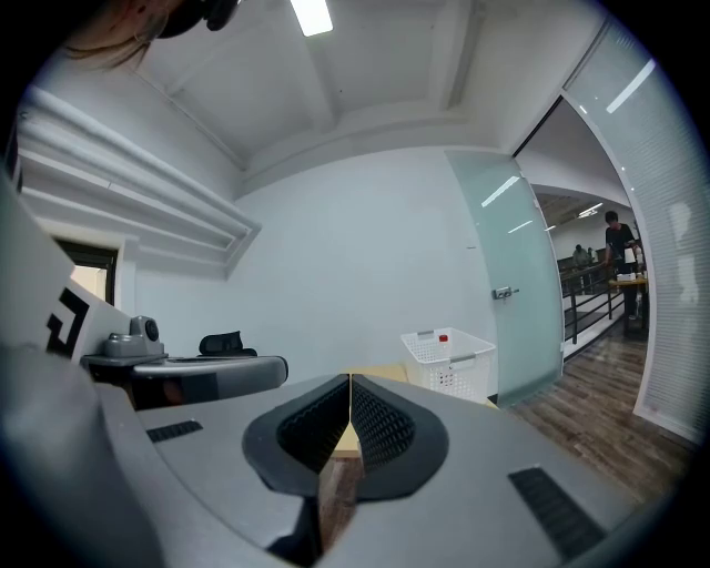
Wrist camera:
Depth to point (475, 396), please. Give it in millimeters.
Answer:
412 mm
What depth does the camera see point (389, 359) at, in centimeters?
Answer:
124.5 cm
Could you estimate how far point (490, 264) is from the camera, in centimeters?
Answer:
111.9 cm
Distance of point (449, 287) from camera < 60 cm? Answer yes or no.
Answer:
No
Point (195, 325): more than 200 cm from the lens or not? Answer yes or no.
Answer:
No
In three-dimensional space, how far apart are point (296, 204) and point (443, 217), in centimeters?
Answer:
130.1 cm
